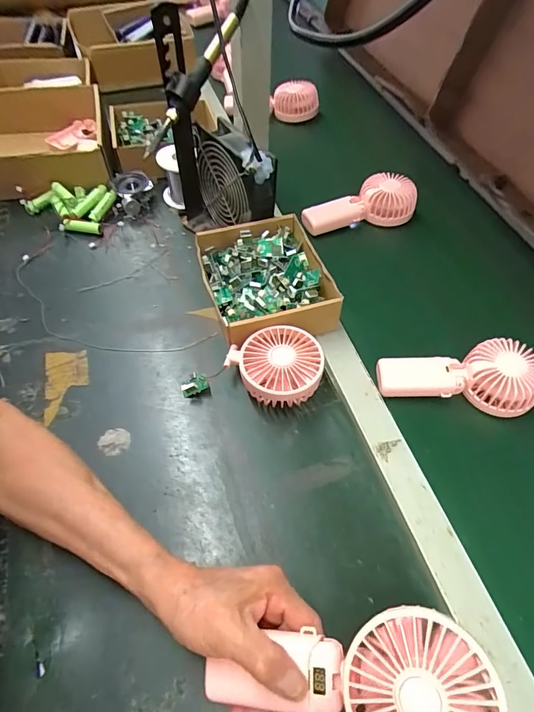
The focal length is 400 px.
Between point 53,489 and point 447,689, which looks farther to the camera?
point 53,489

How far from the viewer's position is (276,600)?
27.0 centimetres

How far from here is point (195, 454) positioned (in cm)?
40.5

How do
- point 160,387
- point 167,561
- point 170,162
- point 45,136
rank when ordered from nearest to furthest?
point 167,561 < point 160,387 < point 170,162 < point 45,136

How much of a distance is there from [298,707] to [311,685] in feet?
0.051

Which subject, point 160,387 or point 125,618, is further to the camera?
point 160,387

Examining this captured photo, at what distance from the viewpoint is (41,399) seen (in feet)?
1.440

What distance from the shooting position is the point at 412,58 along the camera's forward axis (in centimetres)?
102.7

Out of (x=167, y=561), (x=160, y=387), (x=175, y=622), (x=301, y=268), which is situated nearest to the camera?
(x=175, y=622)

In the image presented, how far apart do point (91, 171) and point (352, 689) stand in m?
0.672

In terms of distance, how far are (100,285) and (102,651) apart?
40.5 cm

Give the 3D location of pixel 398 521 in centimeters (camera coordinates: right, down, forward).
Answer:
(12.5, 15.8, 36.0)

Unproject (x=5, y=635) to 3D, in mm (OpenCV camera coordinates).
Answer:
(-206, 223, 310)

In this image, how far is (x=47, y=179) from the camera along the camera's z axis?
617 mm

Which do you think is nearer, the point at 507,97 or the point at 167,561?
the point at 167,561

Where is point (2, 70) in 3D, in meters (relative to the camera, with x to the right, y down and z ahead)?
(-0.478, -0.514, 0.819)

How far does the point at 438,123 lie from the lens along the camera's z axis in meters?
0.796

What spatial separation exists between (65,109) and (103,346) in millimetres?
528

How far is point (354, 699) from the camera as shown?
21.9 cm

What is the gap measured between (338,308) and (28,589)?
15.70 inches

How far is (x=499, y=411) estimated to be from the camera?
42.7 centimetres

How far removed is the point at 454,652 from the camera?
212 mm

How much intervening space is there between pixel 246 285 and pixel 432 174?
51.4 cm
